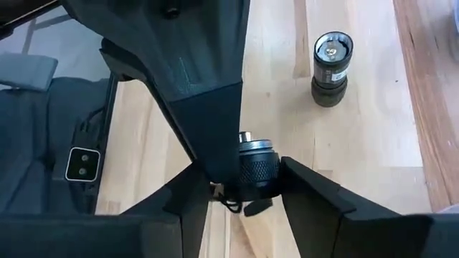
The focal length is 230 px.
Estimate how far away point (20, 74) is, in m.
0.488
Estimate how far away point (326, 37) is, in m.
0.186
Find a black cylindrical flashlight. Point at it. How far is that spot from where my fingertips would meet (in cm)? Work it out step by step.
Where the fingertips would meet: pixel (251, 169), depth ≈ 10.9 cm
Black cylindrical flashlight: pixel (333, 46), depth ≈ 18.3 cm
Forward = object depth − fingertip depth = 18.3 − 10.9 = 7.4 cm
Right of the fingertips ≈ 7.2 cm
Down from the fingertips ≈ -8.4 cm
Total distance = √(forward² + right² + down²) = √(7.4² + 7.2² + (-8.4)²) = 13.3 cm
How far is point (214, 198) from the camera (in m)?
0.103
